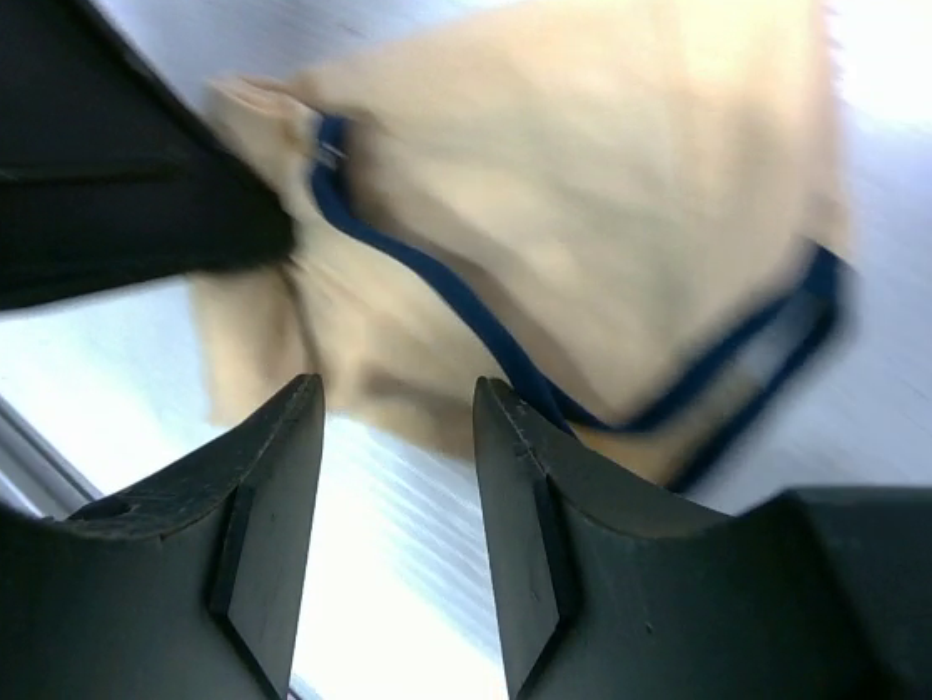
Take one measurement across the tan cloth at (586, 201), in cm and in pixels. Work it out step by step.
Real size ≈ 15.2 cm
Endpoints: (194, 284), (836, 149)
Size in pixels = √((836 − 194)² + (284 − 149)²) = 656 px
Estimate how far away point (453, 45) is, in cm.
14.9
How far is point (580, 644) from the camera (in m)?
0.063
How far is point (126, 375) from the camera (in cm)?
23.4
